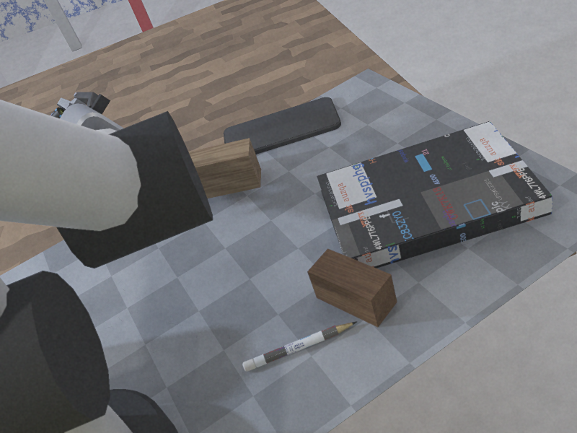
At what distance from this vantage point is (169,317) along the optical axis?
57.4 centimetres

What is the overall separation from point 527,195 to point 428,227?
9.6 centimetres

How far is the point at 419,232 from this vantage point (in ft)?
1.765

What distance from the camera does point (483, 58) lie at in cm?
200.8

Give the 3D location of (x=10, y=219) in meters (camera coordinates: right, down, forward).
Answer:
(-0.175, 0.002, 0.366)

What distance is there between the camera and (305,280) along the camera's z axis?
0.563 m

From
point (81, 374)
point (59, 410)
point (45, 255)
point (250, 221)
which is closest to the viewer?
point (59, 410)

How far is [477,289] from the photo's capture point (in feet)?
1.651

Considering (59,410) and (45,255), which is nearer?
(59,410)

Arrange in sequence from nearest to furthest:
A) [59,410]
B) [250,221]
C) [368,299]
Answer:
1. [59,410]
2. [368,299]
3. [250,221]

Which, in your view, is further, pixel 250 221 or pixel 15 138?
pixel 250 221

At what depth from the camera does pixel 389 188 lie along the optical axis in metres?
0.592

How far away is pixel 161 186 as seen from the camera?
0.437m

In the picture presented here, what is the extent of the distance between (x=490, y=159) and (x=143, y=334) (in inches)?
15.18

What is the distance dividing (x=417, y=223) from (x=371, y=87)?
297mm

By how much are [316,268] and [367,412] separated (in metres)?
0.759

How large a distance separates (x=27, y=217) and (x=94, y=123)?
20.8cm

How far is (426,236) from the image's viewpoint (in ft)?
1.752

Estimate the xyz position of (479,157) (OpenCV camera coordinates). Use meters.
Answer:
(0.195, -0.060, 0.591)

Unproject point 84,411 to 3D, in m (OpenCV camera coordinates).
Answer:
(-0.118, 0.113, 0.335)

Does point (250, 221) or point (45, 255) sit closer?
point (250, 221)

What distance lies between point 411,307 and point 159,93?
0.602 meters

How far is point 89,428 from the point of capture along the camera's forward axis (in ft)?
1.267
